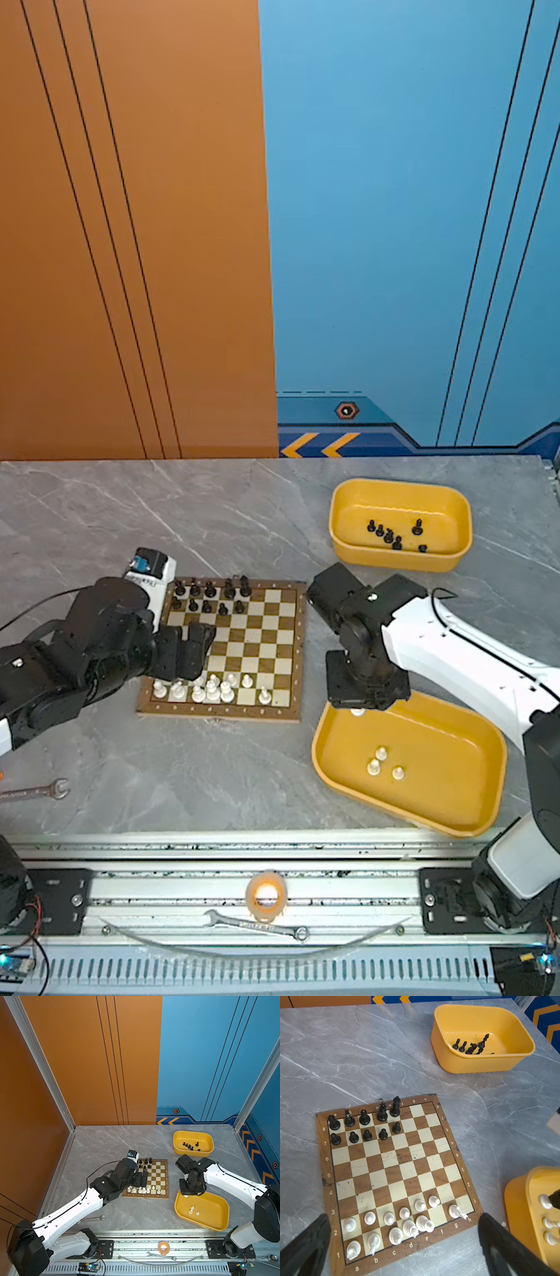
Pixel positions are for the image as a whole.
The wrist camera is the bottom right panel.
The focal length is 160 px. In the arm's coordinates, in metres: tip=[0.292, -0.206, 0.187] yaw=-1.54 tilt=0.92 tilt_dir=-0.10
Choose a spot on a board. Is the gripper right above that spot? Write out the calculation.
Board: at (399, 1166)
Going straight down, the gripper lands at: (385, 1217)
Error right in the image ≈ 0.021 m
Error up in the image ≈ 0.073 m
Image right, in the arm's axes = (cos(yaw), sin(yaw)) = (cos(-1.54), sin(-1.54)) = (0.031, -1.000)
Image up, in the arm's axes = (-sin(yaw), cos(yaw)) = (1.000, 0.031)
Move = error right × image right + error up × image up = 0.021 × (0.031, -1.000) + 0.073 × (1.000, 0.031) = (0.074, -0.019) m
New position = tip + move = (0.292, -0.206) + (0.074, -0.019) = (0.366, -0.225) m
Distance to move = √(0.074² + (-0.019)²) = 0.076 m
Lined up (within 0.02 m)? 0.076 ≥ 0.02, so no
